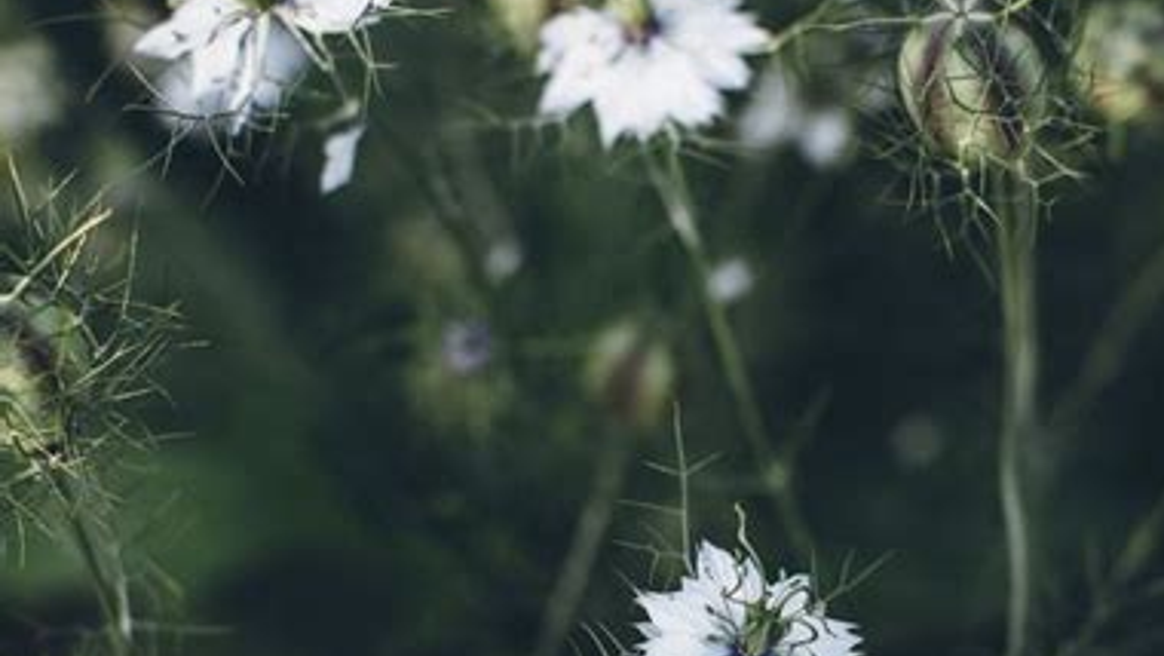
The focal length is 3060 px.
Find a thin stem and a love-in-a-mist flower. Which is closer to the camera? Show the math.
Thin stem: pixel (727, 347), depth ≈ 45.4 cm
Love-in-a-mist flower: pixel (258, 19), depth ≈ 41.1 cm
Comparison: 41.1 < 45.4
Answer: love-in-a-mist flower
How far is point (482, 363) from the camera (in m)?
0.532
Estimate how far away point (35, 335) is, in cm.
39.9
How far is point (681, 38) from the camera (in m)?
0.440
